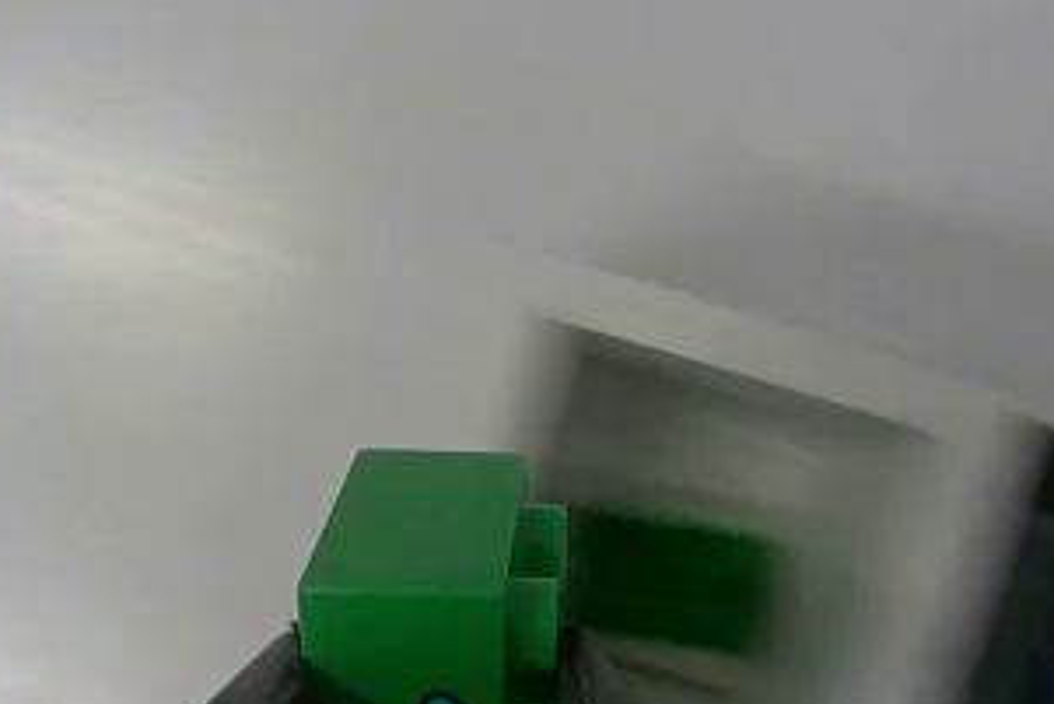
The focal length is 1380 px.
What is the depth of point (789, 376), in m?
0.256
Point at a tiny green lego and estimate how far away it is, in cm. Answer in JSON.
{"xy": [439, 572], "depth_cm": 13.6}
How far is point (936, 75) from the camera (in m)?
0.376
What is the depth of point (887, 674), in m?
0.286
